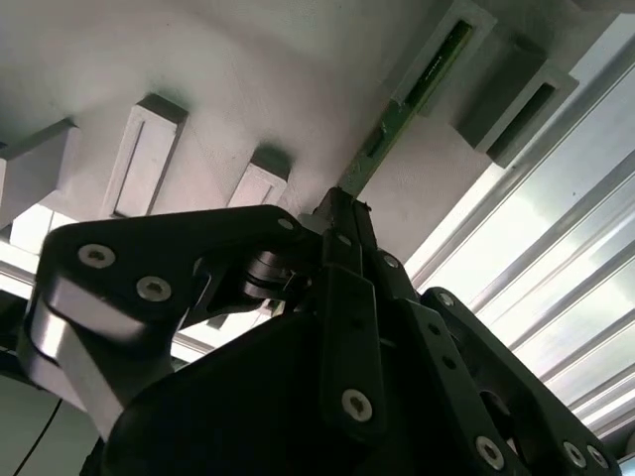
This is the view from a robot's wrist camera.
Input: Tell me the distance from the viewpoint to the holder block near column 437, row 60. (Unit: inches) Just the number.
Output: 5.0
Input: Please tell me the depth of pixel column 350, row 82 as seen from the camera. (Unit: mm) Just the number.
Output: 148
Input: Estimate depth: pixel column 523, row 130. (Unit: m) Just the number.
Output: 0.135
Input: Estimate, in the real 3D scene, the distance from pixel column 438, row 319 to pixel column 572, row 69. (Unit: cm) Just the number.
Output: 12.2
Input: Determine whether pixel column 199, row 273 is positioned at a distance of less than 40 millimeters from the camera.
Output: No.
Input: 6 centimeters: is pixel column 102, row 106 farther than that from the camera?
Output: Yes.
